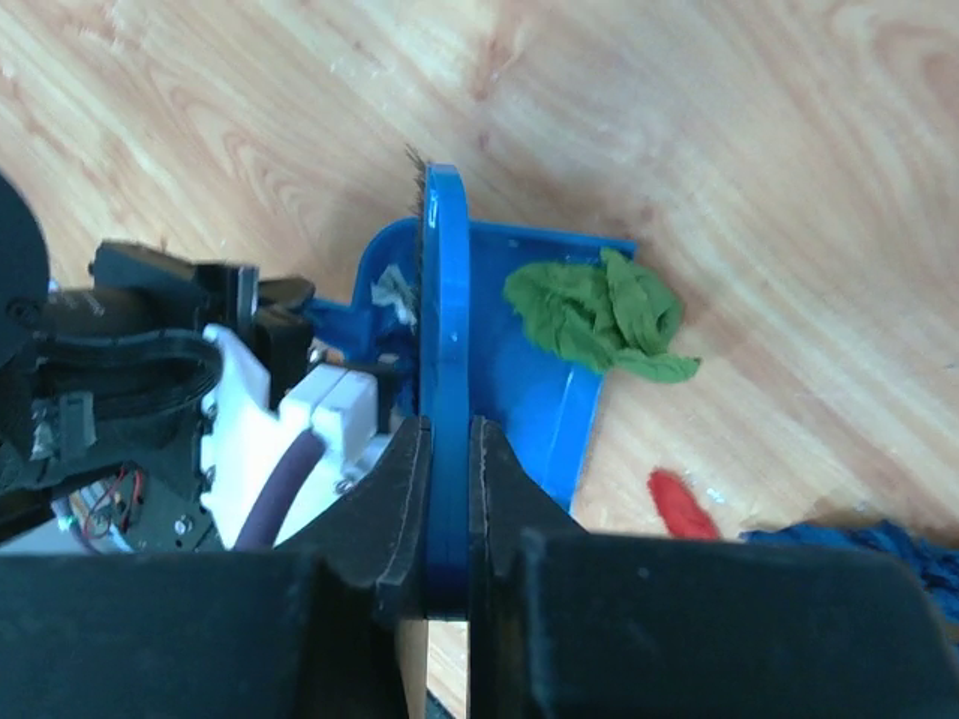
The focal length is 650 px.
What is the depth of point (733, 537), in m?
0.280
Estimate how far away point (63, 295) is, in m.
0.187
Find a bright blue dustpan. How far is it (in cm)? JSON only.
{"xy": [487, 375], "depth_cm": 28.1}
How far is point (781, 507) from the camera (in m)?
0.269
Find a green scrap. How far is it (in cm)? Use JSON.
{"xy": [601, 313], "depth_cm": 25.6}
